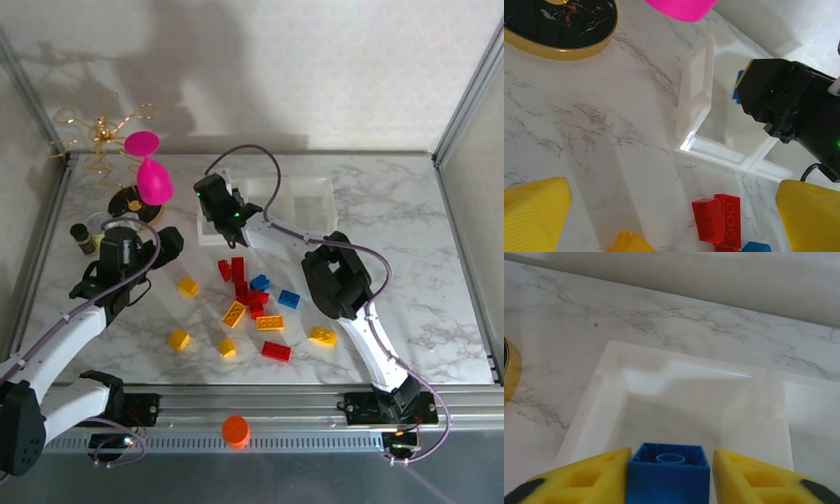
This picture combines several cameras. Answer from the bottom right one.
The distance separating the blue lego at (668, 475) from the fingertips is 1.5 cm.
